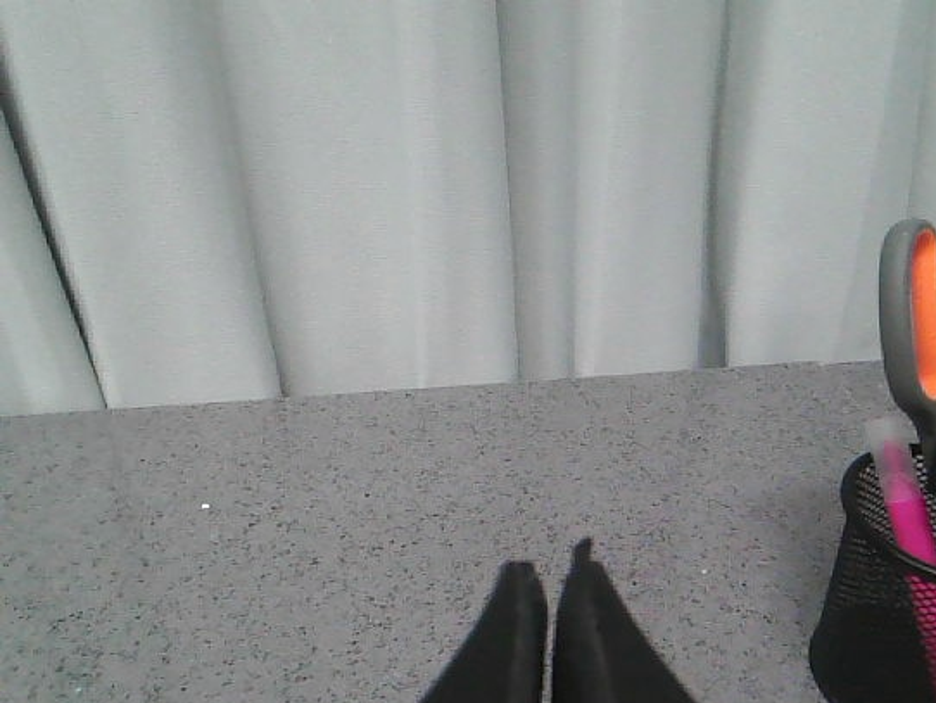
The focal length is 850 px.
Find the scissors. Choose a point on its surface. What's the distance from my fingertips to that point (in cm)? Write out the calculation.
Where the fingertips would meet: at (550, 622), depth ~ 11.6 cm
Scissors: at (929, 280), depth ~ 30.3 cm
Ahead = object depth - fingertip depth = 30.3 - 11.6 = 18.7 cm
Right of the fingertips ~ 13.3 cm
Down from the fingertips ~ -6.8 cm
Total distance = sqrt(ahead**2 + right**2 + down**2) = sqrt(18.7**2 + 13.3**2 + (-6.8)**2) = 23.9 cm
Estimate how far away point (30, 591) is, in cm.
41.0
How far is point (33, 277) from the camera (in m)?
0.49
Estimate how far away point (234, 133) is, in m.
0.49
